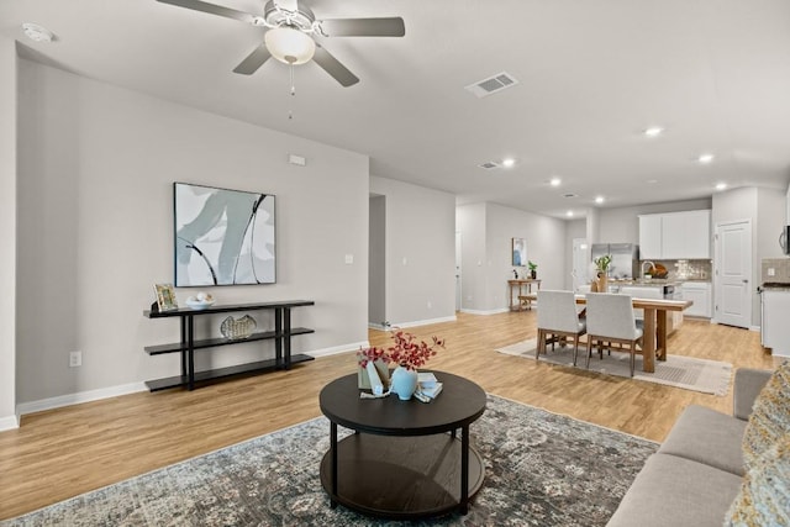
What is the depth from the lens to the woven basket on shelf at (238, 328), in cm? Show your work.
Edge pixels: (219, 329), (257, 325)
Physical span across the line of sight ≈ 39.6 cm
Span in the image = √((257 - 219)² + (329 - 325)²) = 38 px
Focal length ≈ 380 px
Depth = focal length · physical span / span in the image = 380 · 39.6 / 38 = 396.0 cm
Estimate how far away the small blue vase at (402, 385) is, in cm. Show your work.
Edge pixels: (403, 366), (403, 400)
Physical span across the line of sight ≈ 17.6 cm
Span in the image = 400 - 366 = 34 px
Depth = focal length · physical span / span in the image = 380 · 17.6 / 34 = 196.7 cm
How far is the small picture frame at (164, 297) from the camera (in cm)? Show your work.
Edge pixels: (163, 283), (168, 310)
Physical span across the line of sight ≈ 24.9 cm
Span in the image = √((168 - 163)² + (310 - 283)²) = 27 px
Depth = focal length · physical span / span in the image = 380 · 24.9 / 27 = 350.4 cm
